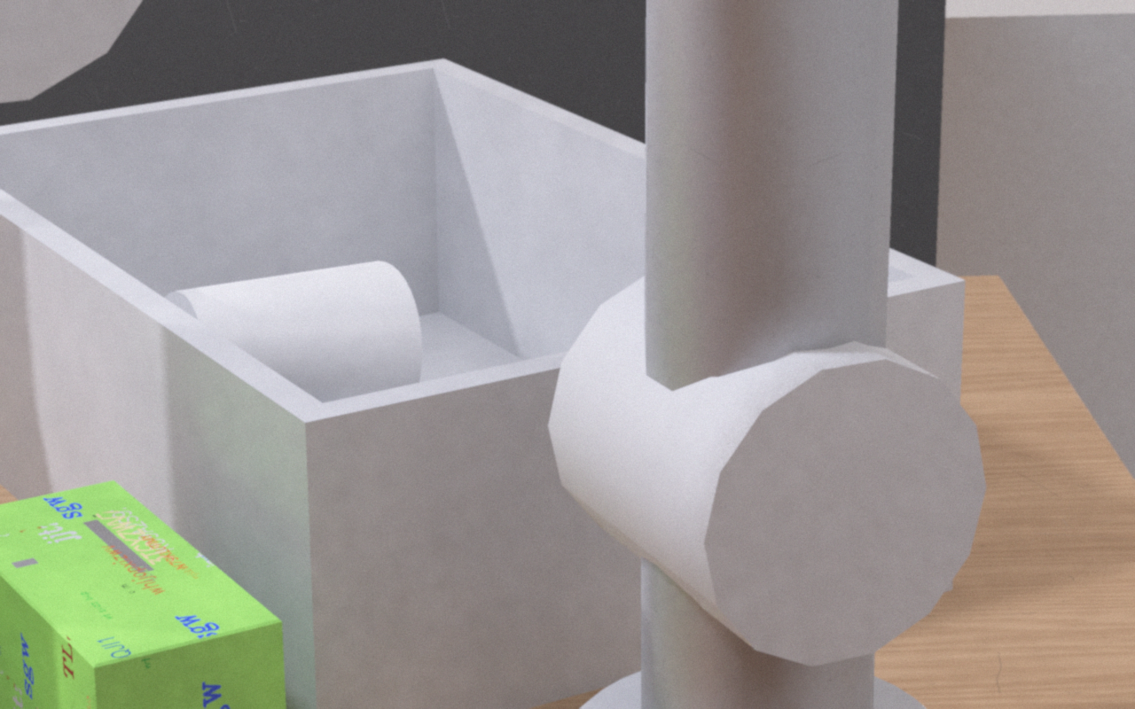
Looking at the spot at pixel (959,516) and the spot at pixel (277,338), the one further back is the spot at pixel (277,338).
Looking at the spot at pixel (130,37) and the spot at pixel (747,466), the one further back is the spot at pixel (130,37).
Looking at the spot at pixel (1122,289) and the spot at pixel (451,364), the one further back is the spot at pixel (1122,289).
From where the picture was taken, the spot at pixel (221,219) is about 1.29 m away.
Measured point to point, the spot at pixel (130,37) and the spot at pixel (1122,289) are 2.78 m apart.
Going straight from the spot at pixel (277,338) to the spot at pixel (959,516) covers 0.33 m.
